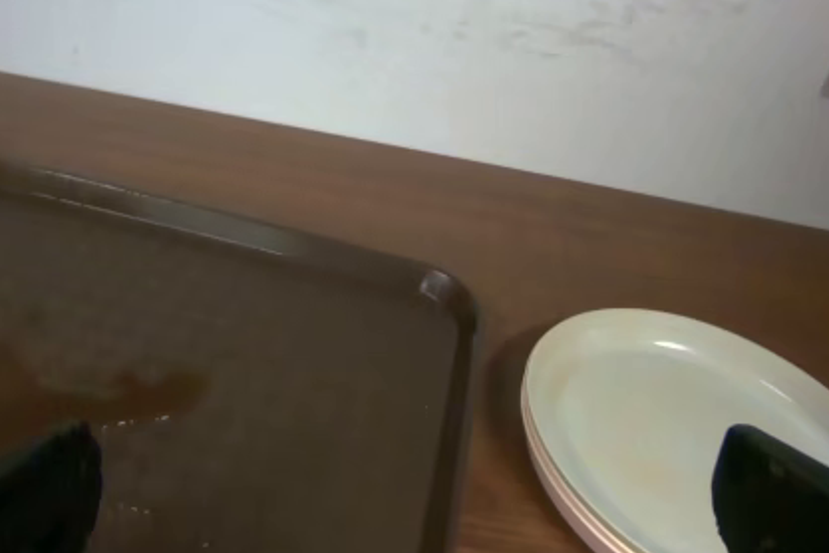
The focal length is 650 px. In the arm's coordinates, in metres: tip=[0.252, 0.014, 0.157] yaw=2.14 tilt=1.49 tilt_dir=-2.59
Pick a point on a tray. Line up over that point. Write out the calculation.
Tray: pixel (440, 382)
Going straight down, the gripper lands: below the picture
Gap right in the picture ≈ 0.047 m
Gap up in the picture ≈ 0.197 m
Picture right, in the arm's axes = (cos(yaw), sin(yaw)) = (cos(2.14), sin(2.14)) = (-0.539, 0.842)
Picture up, in the arm's axes = (-sin(yaw), cos(yaw)) = (-0.842, -0.539)
Move = gap right × picture right + gap up × picture up = 0.047 × (-0.539, 0.842) + 0.197 × (-0.842, -0.539) = (-0.191, -0.067) m
Target = tip + move = (0.252, 0.014) + (-0.191, -0.067) = (0.061, -0.053) m
Length of the move = √((-0.191)² + (-0.067)²) = 0.202 m
Already lined up (within 0.02 m)? 0.202 ≥ 0.02, so no
